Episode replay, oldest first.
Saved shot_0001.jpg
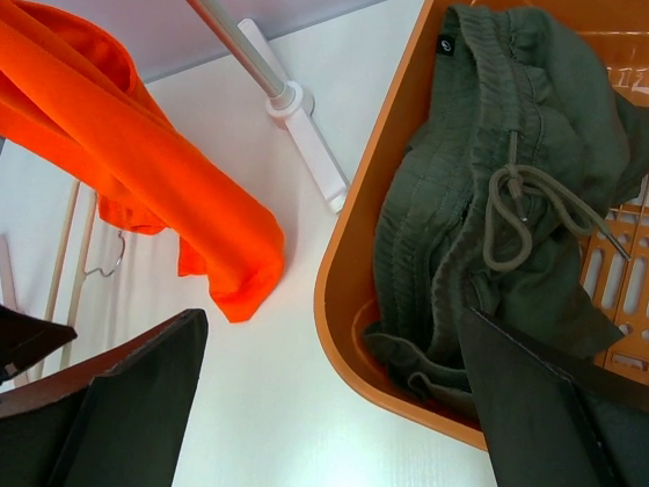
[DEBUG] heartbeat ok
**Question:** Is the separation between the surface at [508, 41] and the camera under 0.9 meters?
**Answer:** Yes.

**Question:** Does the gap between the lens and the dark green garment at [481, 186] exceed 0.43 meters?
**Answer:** No.

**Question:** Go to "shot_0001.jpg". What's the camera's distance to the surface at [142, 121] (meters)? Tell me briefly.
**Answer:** Roughly 0.346 meters from the viewpoint.

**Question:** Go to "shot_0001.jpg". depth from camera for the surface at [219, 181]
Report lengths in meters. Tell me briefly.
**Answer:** Close to 0.408 meters.

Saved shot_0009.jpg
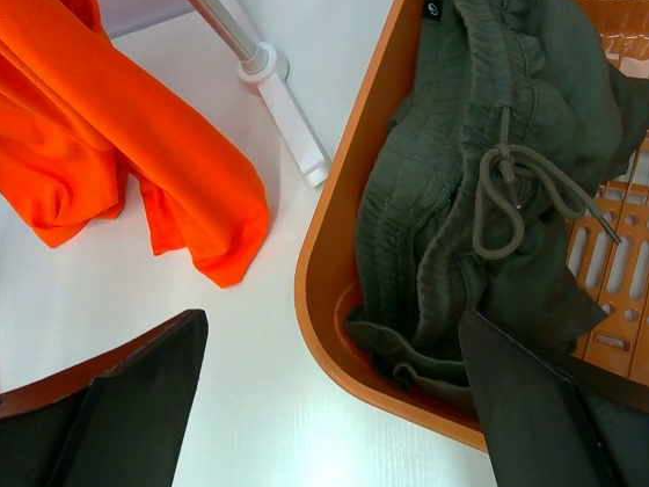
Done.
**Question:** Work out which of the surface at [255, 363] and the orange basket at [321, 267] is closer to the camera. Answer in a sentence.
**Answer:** That would be the orange basket at [321, 267].

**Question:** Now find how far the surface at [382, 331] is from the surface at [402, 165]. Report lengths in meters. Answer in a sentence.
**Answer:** My estimate is 0.105 meters.

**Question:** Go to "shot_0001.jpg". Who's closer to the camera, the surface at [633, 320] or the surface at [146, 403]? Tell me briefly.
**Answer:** Going with the surface at [146, 403].

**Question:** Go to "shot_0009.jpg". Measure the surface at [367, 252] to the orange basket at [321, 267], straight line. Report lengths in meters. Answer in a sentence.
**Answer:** They're about 0.040 meters apart.

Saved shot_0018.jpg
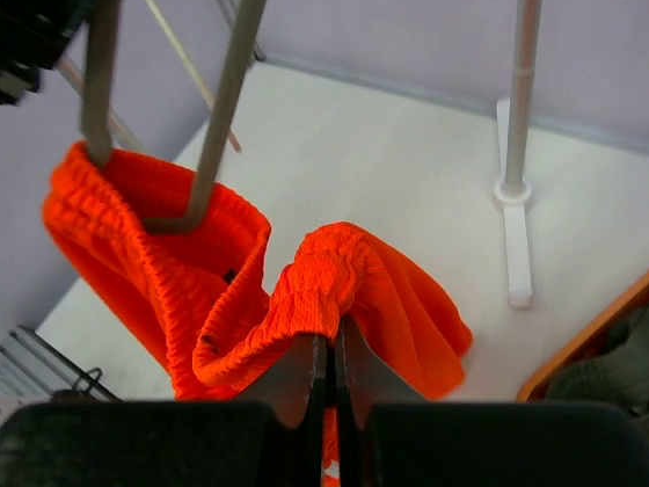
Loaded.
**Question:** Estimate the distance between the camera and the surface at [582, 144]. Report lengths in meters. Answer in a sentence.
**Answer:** The camera is 0.713 meters from the surface at [582, 144].

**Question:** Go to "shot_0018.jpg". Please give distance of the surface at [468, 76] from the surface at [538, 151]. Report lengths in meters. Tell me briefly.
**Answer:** Around 0.174 meters.

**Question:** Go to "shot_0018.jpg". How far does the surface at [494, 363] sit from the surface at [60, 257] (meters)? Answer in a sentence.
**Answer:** The distance is about 0.761 meters.

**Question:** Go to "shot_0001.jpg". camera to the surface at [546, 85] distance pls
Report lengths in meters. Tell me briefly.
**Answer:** Roughly 0.317 meters.

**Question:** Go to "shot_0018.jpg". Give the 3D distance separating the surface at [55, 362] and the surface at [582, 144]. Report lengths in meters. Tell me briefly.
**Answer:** Approximately 0.931 meters.

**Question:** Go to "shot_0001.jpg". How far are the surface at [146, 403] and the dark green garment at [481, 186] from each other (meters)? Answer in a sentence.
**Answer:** I get 0.237 meters.

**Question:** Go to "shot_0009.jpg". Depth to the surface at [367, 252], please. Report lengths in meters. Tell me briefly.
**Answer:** 0.322 meters.

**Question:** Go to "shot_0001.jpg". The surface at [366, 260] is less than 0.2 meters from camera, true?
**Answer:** No.

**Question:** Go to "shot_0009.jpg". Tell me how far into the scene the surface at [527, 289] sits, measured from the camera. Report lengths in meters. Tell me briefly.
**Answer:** Approximately 0.308 meters.

